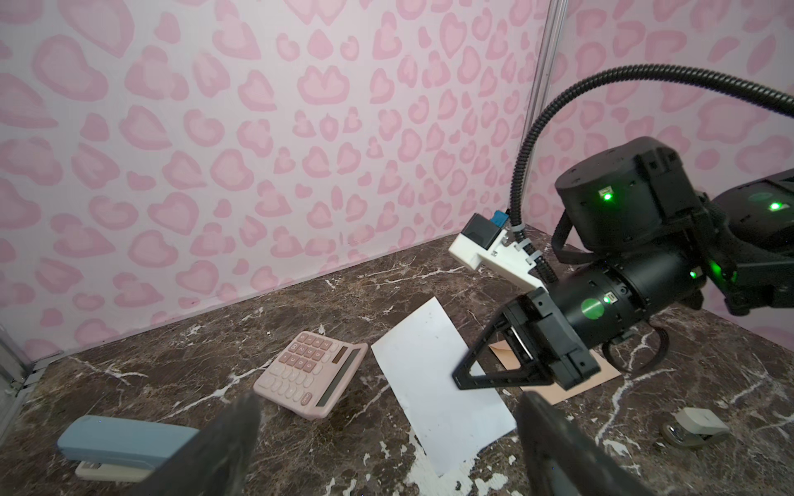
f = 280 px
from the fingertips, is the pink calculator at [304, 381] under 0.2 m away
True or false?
False

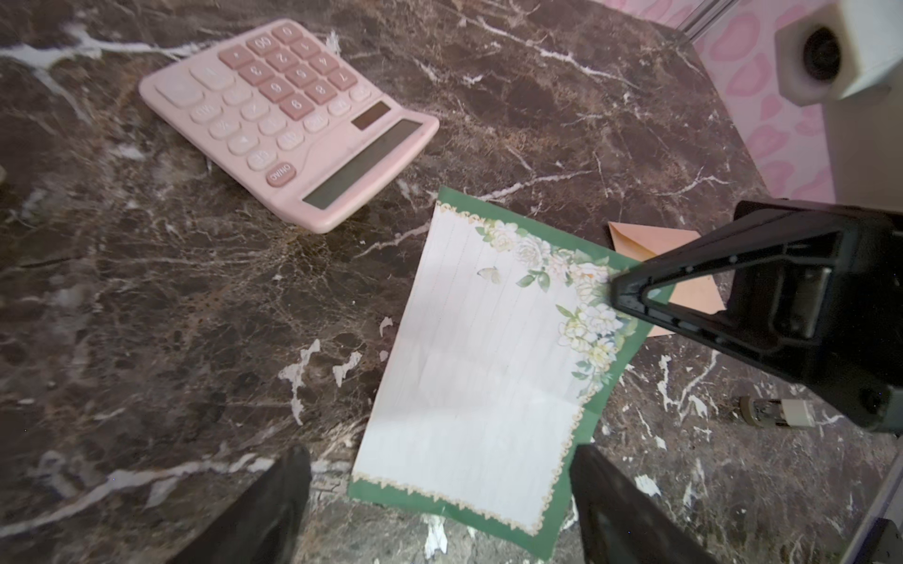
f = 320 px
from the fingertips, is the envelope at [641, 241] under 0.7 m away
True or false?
True

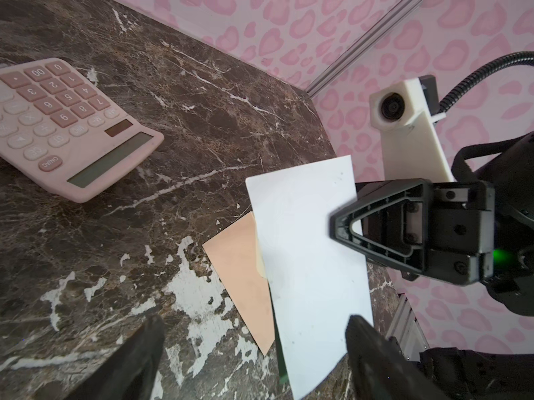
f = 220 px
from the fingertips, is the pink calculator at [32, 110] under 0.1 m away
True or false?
False

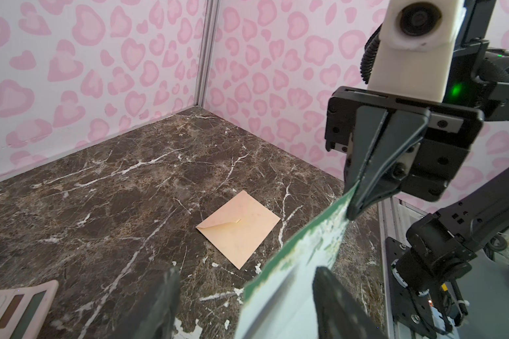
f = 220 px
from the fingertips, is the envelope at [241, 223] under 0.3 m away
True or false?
False

